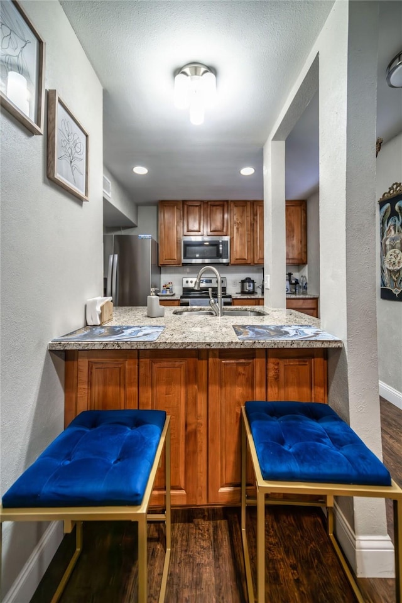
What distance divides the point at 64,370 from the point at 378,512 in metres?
1.45

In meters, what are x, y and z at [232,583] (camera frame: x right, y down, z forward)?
(0.12, 1.05, 1.02)

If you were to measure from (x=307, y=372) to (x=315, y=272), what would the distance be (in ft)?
10.3

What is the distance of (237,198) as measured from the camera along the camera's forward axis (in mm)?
4125

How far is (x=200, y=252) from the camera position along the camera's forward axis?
13.6 feet

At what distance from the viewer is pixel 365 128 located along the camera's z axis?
1.14 metres

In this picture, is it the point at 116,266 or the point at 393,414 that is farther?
the point at 116,266

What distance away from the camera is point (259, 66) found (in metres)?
1.63

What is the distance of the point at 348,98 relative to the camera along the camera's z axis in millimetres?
1133

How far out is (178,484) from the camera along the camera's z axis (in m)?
1.30

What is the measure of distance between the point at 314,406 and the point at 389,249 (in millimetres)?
2165

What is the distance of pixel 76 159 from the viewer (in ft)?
4.54

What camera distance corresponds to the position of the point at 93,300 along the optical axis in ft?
5.02

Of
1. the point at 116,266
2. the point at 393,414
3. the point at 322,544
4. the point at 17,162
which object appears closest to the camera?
the point at 17,162

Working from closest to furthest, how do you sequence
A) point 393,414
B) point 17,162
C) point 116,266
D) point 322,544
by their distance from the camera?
point 17,162
point 322,544
point 393,414
point 116,266

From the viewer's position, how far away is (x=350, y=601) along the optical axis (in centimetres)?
96

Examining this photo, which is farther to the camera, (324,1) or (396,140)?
(396,140)

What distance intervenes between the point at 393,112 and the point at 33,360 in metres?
2.95

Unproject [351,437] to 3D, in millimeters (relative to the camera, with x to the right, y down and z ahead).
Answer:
(496, 448, 898)

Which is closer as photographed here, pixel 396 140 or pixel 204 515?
pixel 204 515

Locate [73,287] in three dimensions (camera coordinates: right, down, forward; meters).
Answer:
(-0.65, -0.07, 1.39)

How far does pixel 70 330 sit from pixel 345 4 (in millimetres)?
1902

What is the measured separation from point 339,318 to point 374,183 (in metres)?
0.58
